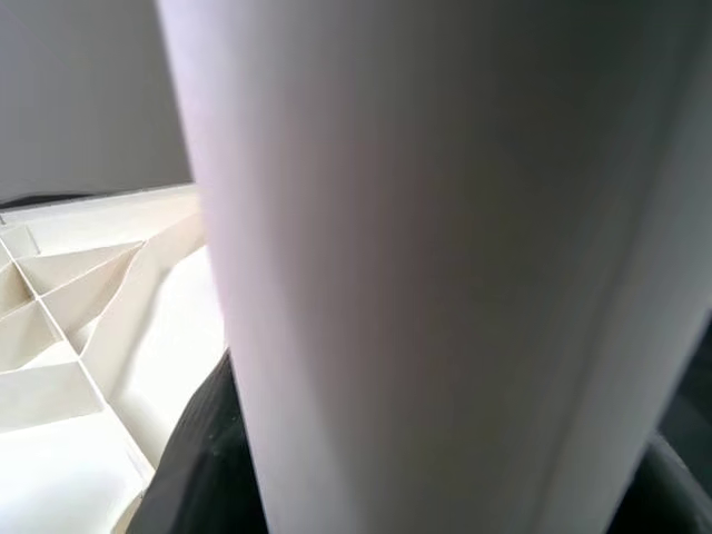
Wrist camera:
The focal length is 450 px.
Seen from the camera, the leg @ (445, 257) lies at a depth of forty-six millimetres.
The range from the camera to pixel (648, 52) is forty millimetres.
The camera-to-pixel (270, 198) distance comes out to fifty-one millimetres.
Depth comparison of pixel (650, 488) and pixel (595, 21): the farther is pixel (650, 488).
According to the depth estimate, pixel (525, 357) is fifty-one millimetres from the camera.
